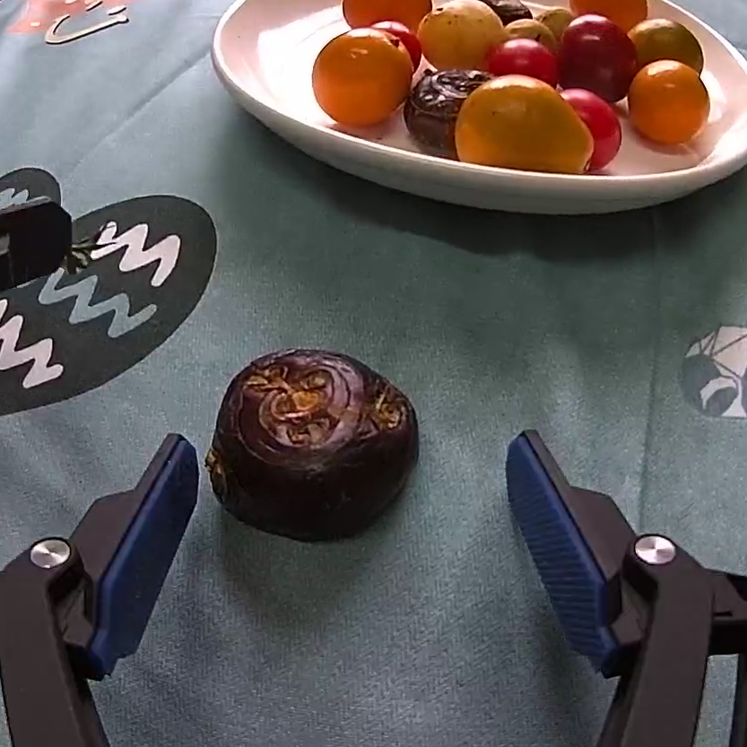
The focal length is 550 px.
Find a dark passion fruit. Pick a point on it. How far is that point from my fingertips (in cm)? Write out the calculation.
Where the fingertips would meet: at (360, 452), depth ≈ 12.9 cm
Dark passion fruit: at (316, 437), depth ≈ 10.9 cm
Forward = object depth - fingertip depth = 10.9 - 12.9 = -2.0 cm
Right of the fingertips ≈ -0.9 cm
Down from the fingertips ≈ -0.9 cm
Distance = sqrt(forward^2 + right^2 + down^2) = sqrt((-2.0)^2 + (-0.9)^2 + (-0.9)^2) = 2.4 cm
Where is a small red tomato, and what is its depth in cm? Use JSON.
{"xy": [589, 105], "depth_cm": 16.9}
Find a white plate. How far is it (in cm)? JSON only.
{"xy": [271, 36], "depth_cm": 24.9}
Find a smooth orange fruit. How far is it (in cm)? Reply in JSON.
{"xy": [360, 68], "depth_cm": 18.5}
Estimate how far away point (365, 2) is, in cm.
24.1
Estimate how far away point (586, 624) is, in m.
0.068
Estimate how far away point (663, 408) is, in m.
0.128
